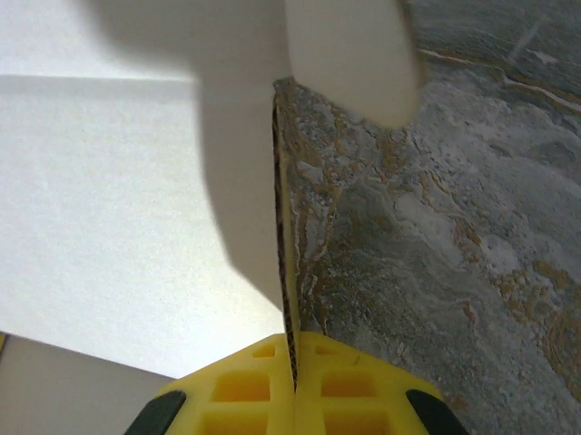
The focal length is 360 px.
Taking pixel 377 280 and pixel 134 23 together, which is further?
pixel 134 23

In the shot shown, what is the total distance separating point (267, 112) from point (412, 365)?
145mm

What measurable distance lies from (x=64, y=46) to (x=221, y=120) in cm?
12.0

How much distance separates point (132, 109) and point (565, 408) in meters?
0.26

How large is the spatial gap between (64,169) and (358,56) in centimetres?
19.5

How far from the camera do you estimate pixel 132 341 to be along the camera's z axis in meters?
0.21

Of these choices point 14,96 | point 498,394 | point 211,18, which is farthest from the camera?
point 14,96

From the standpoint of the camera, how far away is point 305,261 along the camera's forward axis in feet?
0.59

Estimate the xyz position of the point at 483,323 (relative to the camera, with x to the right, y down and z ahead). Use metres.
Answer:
(0.081, 0.045, 0.149)

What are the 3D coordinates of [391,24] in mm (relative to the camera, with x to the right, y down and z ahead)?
(51, -98, 178)

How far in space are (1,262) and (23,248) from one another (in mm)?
21

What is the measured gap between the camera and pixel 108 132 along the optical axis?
0.22m

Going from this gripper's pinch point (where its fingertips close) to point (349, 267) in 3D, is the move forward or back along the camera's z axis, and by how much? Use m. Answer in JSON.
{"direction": "forward", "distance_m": 0.077}

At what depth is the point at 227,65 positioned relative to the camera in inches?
7.80

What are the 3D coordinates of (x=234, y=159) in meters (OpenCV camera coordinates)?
(-0.032, -0.032, 0.198)

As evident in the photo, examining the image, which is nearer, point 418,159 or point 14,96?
point 418,159

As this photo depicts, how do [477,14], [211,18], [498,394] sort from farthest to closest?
[211,18] → [477,14] → [498,394]

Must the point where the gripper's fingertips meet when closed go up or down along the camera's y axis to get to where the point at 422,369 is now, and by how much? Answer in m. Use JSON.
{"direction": "down", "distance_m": 0.031}

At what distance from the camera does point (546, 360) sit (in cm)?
13.9

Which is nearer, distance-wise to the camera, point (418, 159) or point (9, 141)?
point (418, 159)

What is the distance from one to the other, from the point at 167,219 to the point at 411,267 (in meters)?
0.14

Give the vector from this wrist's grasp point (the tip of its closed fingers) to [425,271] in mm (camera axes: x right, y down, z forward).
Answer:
(59, -11, 66)

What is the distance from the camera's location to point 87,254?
0.22 metres

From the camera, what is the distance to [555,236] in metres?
0.14

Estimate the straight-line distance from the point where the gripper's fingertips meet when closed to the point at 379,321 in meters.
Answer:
0.08

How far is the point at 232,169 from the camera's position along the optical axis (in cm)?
19.8

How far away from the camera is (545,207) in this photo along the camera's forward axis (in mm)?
146
